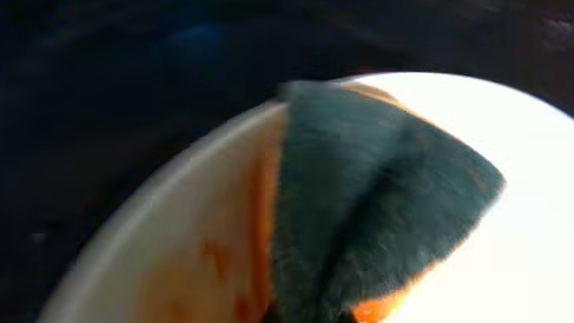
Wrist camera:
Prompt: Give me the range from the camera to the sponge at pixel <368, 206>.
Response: The sponge at pixel <368, 206> sits about 10.2 centimeters away.

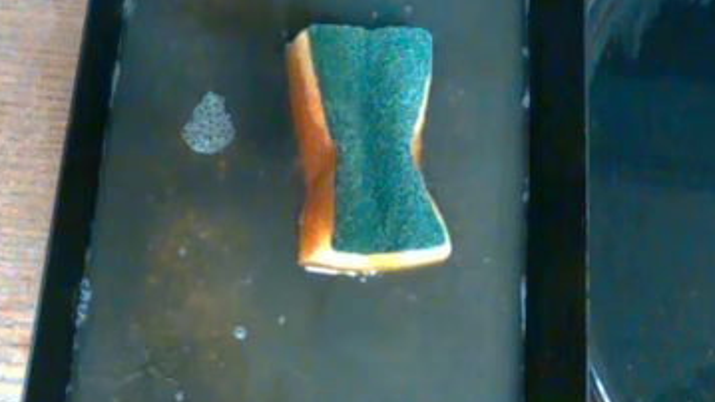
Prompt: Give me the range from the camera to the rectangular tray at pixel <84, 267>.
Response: The rectangular tray at pixel <84, 267> sits about 22.8 centimeters away.

